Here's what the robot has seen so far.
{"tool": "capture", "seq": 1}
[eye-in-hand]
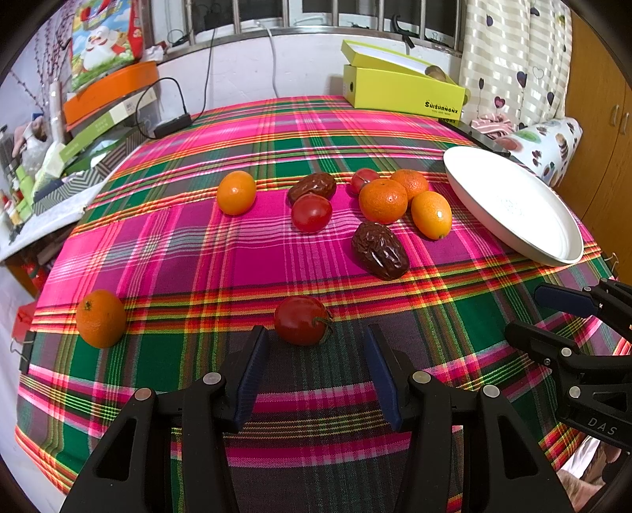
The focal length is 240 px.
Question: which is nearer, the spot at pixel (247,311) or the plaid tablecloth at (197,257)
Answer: The spot at pixel (247,311).

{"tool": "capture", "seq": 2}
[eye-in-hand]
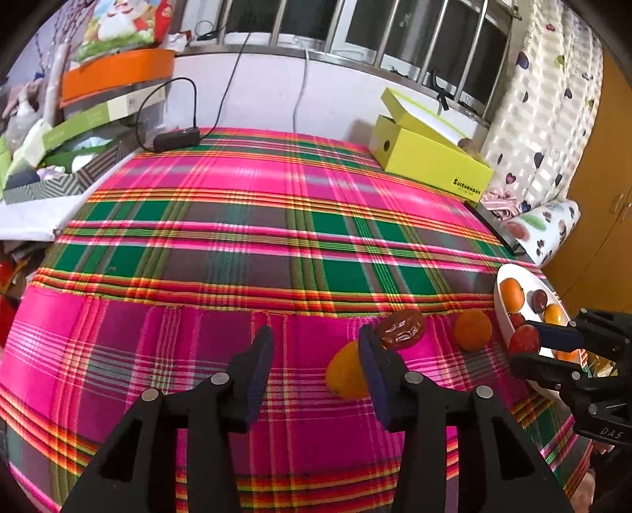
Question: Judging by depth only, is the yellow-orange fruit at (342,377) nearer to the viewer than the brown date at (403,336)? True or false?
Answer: True.

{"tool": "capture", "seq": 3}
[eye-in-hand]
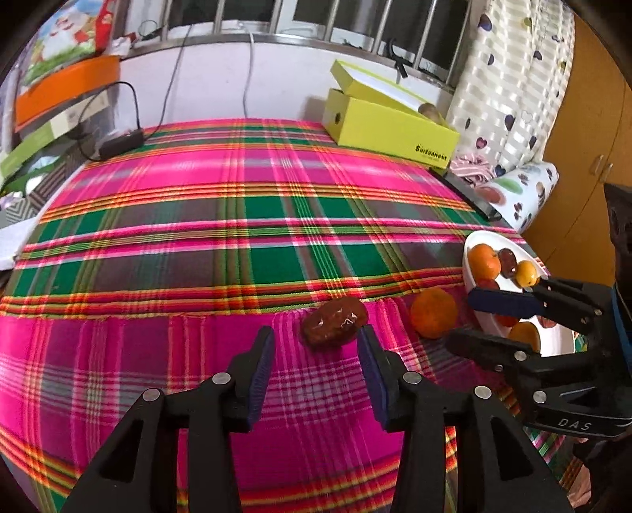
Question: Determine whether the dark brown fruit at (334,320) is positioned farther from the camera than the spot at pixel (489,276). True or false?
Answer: False.

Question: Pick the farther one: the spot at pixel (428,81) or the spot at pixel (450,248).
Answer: The spot at pixel (428,81).

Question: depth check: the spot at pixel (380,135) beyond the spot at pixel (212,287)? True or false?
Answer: True.

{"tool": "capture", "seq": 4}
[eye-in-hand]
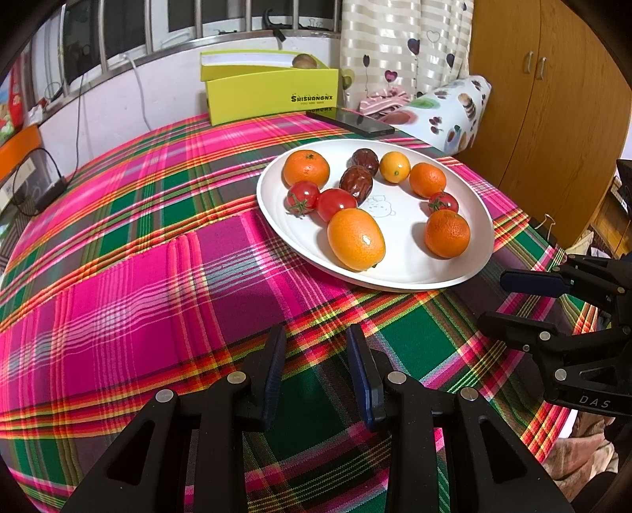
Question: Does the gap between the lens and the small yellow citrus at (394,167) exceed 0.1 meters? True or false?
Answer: True.

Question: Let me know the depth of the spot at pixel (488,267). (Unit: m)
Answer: 0.16 meters.

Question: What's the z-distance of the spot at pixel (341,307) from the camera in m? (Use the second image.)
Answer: 0.18 meters.

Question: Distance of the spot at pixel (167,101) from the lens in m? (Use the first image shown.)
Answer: 0.52 meters.

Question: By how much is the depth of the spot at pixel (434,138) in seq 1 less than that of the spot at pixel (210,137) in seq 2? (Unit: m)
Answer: 0.08 meters.

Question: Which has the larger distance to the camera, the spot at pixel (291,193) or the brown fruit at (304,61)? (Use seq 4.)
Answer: The brown fruit at (304,61).

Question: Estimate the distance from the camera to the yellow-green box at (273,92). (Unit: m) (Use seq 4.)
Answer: 0.38 meters.

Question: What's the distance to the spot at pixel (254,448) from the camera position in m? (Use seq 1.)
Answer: 0.09 meters.

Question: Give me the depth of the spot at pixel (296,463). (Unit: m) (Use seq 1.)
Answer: 0.08 meters.

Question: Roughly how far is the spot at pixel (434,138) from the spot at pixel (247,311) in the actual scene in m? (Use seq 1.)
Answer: 0.38 meters.

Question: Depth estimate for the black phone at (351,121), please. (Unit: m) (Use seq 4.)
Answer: 0.35 meters.

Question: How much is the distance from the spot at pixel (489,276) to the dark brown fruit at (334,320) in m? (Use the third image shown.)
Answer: 0.16 meters.

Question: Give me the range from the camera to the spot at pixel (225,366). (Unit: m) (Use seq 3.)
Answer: 0.12 meters.

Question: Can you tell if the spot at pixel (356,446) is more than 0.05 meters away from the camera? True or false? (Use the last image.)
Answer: True.

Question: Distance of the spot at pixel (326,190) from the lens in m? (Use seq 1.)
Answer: 0.18 meters.

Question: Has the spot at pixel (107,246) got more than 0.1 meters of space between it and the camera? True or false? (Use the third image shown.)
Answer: True.

